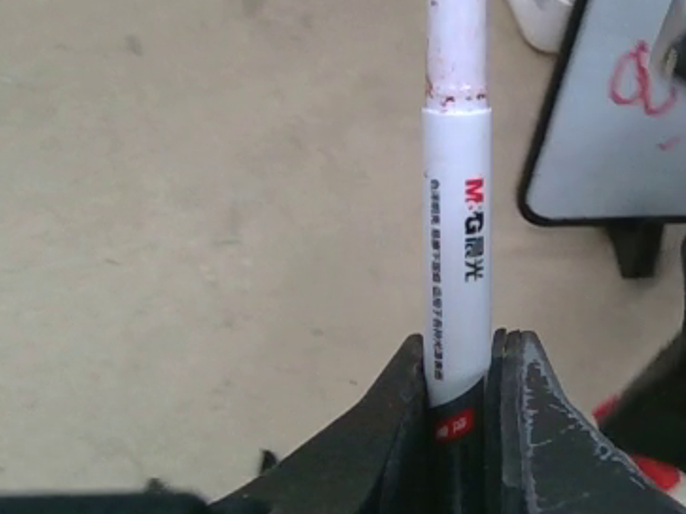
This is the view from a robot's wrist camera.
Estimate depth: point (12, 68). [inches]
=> 14.8
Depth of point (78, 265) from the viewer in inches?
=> 13.9
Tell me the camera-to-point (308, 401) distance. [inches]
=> 13.6
